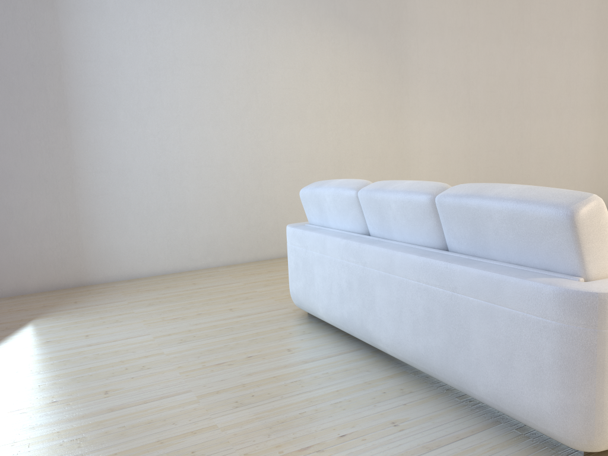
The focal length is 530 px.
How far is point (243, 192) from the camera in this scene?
501cm

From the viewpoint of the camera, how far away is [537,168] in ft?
22.4

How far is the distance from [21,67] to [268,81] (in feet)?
6.84

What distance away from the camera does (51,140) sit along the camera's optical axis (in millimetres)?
4219

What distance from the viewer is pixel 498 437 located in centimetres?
182

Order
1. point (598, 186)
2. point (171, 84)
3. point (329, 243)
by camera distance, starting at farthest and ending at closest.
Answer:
point (598, 186) > point (171, 84) > point (329, 243)

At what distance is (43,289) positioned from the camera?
4295 mm

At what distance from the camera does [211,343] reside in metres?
2.90

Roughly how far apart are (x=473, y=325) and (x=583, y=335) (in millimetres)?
425

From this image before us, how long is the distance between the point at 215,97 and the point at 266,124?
0.55 metres

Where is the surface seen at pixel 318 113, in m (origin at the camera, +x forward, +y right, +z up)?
(5.30, 0.15, 1.15)

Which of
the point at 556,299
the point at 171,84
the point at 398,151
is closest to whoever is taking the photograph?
the point at 556,299

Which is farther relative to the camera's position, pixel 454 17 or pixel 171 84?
pixel 454 17

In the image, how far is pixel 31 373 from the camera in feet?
8.53

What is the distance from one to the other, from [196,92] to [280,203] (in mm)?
1312

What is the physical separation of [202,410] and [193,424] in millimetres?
113

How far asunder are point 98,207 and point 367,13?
330cm

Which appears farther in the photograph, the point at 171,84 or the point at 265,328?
the point at 171,84

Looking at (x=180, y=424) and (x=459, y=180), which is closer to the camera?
(x=180, y=424)

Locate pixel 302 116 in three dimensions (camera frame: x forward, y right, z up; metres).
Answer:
(5.22, -0.01, 1.10)

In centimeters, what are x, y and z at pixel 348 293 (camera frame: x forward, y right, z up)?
(268, 23, -33)

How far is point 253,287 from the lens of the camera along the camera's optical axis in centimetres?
412

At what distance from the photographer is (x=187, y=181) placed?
187 inches
